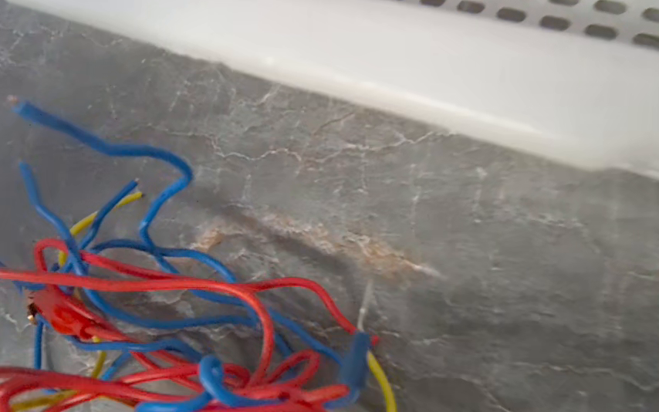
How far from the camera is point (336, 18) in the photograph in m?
0.09

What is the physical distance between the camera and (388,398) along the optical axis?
0.16 m

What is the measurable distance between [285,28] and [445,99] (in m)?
0.03

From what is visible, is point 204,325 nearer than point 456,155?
No

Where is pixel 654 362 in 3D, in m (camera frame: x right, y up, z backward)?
(0.094, -0.042, -0.138)

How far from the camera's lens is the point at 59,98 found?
0.28 meters

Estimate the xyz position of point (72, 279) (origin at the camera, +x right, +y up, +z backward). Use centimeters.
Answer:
(-8.7, -2.4, -19.1)

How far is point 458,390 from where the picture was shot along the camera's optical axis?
15.9 centimetres

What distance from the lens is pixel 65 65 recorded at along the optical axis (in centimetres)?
29.0

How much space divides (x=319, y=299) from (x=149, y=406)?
8.0 centimetres

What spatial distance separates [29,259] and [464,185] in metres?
0.20

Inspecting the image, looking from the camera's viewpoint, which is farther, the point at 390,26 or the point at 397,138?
the point at 397,138

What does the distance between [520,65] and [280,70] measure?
0.04 meters

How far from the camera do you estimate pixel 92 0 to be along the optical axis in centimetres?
11.5

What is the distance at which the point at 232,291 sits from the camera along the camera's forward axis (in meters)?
0.18

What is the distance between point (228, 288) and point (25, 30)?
0.22 m

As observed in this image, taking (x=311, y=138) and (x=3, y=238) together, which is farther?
(x=3, y=238)

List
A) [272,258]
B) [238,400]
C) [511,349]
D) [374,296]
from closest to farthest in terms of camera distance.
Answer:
1. [238,400]
2. [511,349]
3. [374,296]
4. [272,258]

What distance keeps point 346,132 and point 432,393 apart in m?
0.10

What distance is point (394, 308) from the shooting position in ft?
0.58

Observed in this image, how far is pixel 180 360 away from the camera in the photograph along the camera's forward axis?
19.5 centimetres

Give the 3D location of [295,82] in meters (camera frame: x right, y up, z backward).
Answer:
(-0.005, 0.020, -0.091)

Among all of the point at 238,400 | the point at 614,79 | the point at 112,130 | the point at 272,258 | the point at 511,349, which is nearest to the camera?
the point at 614,79
